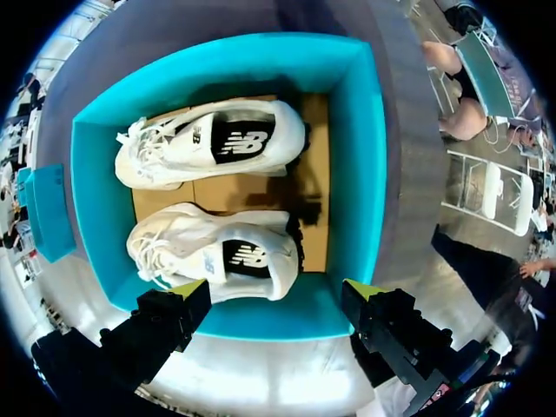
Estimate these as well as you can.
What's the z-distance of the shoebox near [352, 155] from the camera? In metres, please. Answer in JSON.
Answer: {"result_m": 0.169}
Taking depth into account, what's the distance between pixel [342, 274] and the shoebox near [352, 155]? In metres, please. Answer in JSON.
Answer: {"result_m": 0.138}
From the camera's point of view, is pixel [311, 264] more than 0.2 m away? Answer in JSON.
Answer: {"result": true}
